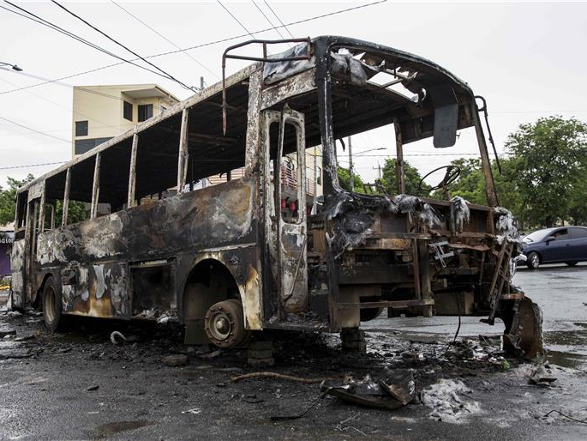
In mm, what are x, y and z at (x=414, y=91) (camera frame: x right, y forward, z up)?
(1299, 5590, 1388)

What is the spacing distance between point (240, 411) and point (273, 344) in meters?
1.76

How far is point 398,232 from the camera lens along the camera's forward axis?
4470 mm

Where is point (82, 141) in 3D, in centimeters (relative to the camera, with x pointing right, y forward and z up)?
(-1433, 3491, 539)

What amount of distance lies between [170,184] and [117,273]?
77.9 inches

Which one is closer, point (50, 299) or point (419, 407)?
point (419, 407)

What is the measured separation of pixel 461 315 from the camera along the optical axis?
5426 mm

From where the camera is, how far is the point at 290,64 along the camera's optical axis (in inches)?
187

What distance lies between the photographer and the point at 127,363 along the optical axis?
604 cm

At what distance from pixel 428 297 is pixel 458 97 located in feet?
7.79

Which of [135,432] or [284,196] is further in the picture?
[284,196]

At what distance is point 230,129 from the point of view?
639cm

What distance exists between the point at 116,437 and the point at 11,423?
0.99m

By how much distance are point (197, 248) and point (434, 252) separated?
8.00ft

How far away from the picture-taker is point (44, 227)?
9925 millimetres

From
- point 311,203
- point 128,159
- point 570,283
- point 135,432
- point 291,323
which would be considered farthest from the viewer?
point 570,283

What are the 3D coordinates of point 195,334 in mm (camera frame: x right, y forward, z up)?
(-1094, 5771, -1270)

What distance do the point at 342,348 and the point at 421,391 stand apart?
216 cm

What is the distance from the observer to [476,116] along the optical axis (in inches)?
221

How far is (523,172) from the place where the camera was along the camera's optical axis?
29.6m

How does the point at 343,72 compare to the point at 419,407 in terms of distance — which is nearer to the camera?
the point at 419,407

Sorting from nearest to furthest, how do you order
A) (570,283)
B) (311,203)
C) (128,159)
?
(311,203) → (128,159) → (570,283)

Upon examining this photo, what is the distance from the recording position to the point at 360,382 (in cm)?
401
